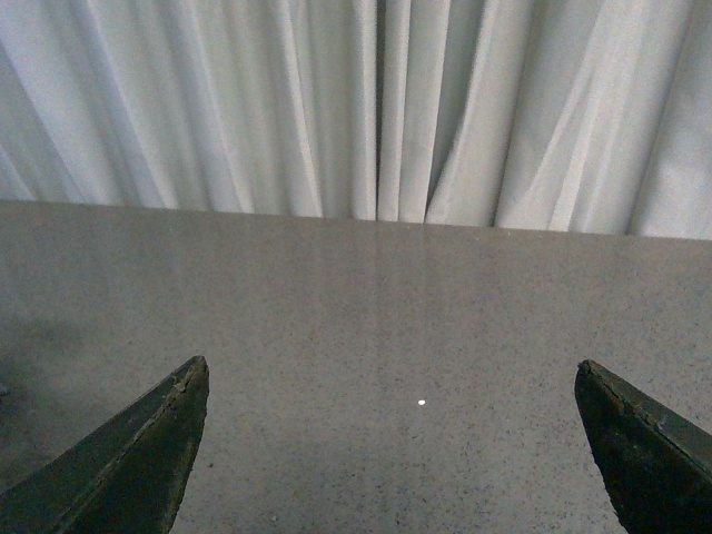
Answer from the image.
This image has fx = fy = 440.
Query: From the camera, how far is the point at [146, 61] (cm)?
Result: 63.9 centimeters
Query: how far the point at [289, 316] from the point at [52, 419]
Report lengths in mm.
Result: 236 millimeters
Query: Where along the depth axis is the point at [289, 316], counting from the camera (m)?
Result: 0.498 meters
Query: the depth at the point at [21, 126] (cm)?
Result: 72.1 centimeters
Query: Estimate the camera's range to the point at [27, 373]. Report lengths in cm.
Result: 43.1 centimeters
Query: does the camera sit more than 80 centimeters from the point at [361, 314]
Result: no
